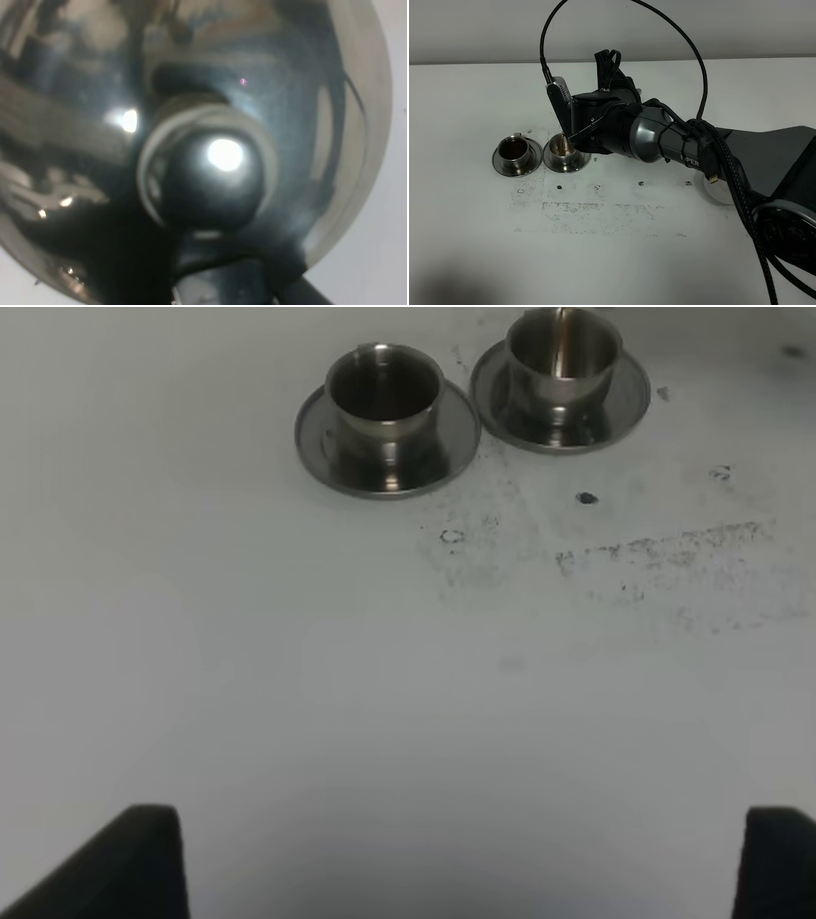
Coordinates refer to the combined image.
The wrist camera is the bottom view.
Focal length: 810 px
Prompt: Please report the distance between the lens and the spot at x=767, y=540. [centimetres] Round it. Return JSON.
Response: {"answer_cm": 38}

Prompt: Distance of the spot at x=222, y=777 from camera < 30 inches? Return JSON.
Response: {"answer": true}

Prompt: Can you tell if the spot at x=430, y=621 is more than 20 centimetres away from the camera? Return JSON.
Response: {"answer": true}

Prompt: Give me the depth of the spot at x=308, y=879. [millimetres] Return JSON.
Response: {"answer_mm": 311}

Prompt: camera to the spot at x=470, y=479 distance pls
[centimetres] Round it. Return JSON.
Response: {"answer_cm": 41}

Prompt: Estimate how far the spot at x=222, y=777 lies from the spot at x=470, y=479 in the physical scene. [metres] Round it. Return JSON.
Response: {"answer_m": 0.19}

